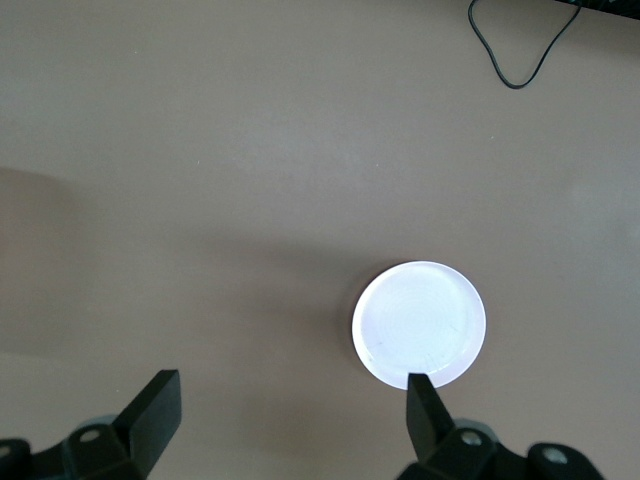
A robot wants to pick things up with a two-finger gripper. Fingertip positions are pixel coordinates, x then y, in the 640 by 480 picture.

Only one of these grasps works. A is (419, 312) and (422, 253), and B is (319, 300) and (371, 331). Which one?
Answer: A

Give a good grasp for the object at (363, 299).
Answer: [[412, 254], [412, 313]]

